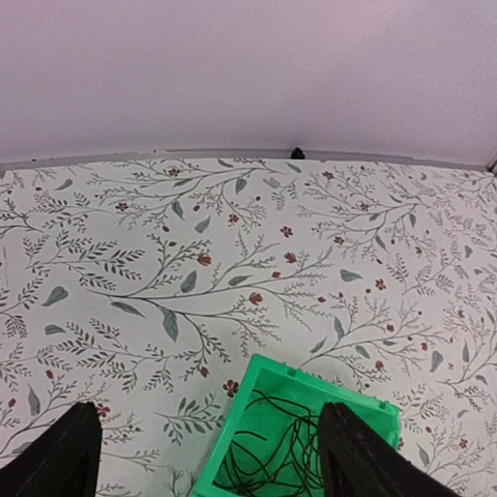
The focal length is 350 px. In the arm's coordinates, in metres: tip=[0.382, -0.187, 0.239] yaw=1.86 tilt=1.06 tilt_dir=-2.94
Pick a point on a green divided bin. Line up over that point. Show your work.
Green divided bin: pixel (254, 414)
Where the gripper would land: (171, 446)
Error right in the picture ≈ 0.078 m
Error up in the picture ≈ 0.031 m
Picture right, in the arm's axes = (cos(yaw), sin(yaw)) = (cos(1.86), sin(1.86)) = (-0.285, 0.958)
Picture up, in the arm's axes = (-sin(yaw), cos(yaw)) = (-0.958, -0.285)
Move = error right · picture right + error up · picture up = 0.078 · (-0.285, 0.958) + 0.031 · (-0.958, -0.285) = (-0.052, 0.066) m
New position = tip + move = (0.382, -0.187) + (-0.052, 0.066) = (0.330, -0.121) m
Length of the move = √((-0.052)² + 0.066²) = 0.084 m
Lined up before moving (within 0.02 m)? 0.084 ≥ 0.02, so no
